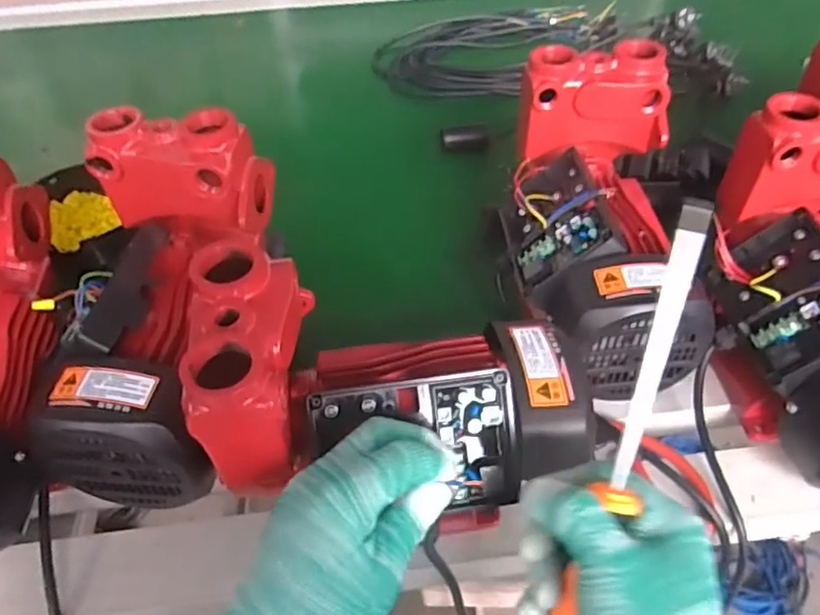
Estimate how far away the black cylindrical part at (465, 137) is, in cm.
78.6
